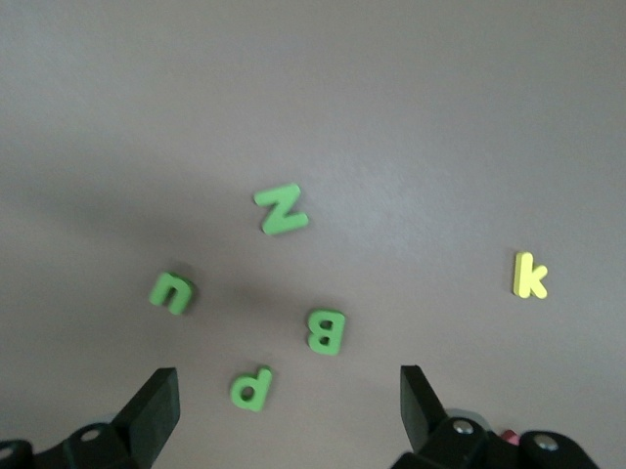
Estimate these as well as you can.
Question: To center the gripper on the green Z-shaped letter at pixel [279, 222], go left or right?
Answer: Left.

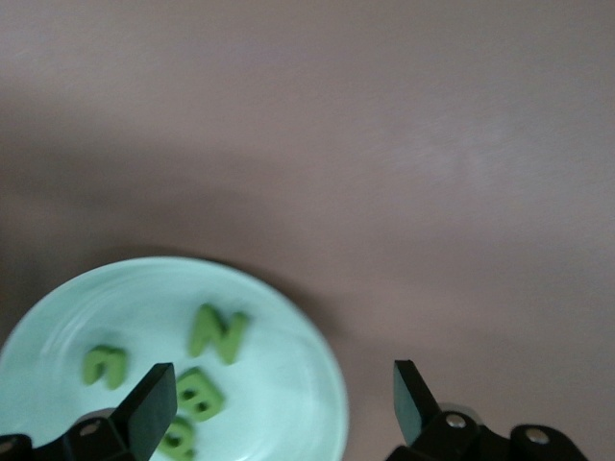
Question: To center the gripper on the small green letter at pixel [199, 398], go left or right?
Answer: Left.

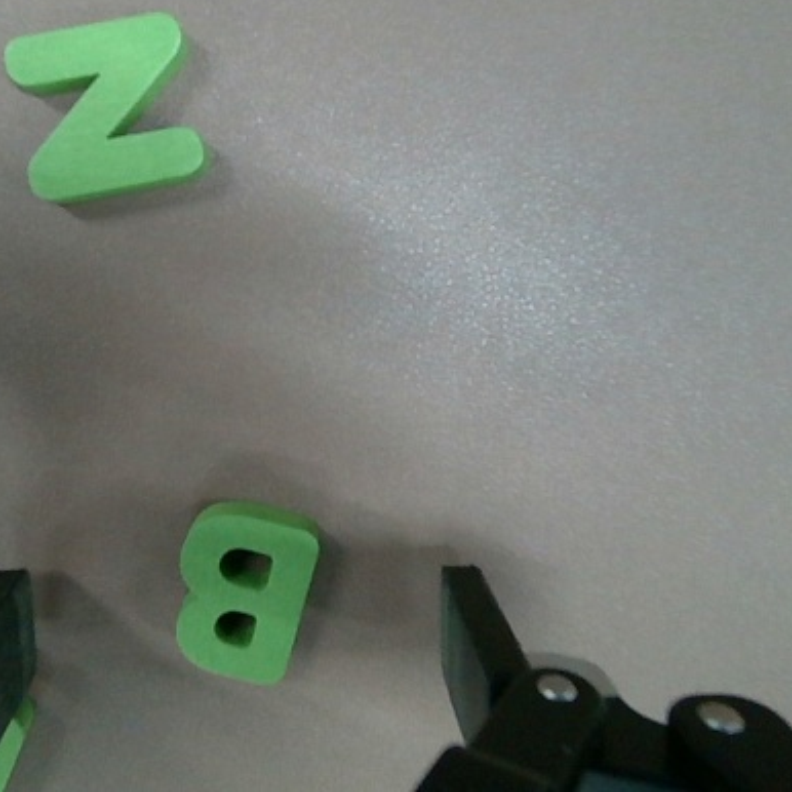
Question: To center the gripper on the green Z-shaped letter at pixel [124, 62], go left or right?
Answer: Left.

